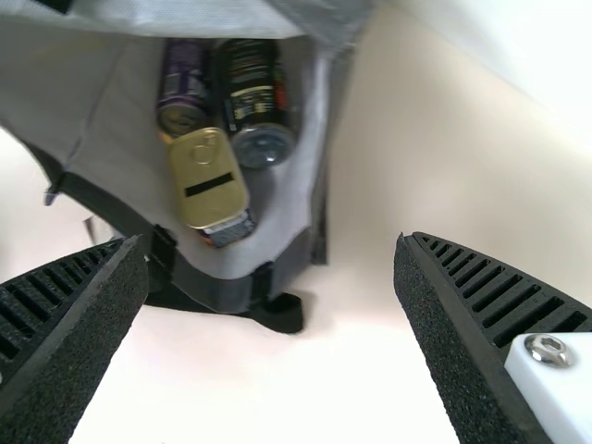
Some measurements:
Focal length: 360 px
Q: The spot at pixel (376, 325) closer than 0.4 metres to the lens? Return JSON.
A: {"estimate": true}
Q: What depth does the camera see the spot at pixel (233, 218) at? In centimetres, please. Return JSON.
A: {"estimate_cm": 29.7}
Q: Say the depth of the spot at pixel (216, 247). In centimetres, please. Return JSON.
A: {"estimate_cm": 32.7}
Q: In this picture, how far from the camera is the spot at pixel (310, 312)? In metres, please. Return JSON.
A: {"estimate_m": 0.298}
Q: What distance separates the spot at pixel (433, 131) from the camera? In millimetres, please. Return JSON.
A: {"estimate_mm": 355}
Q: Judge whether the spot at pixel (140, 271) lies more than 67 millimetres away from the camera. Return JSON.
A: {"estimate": true}
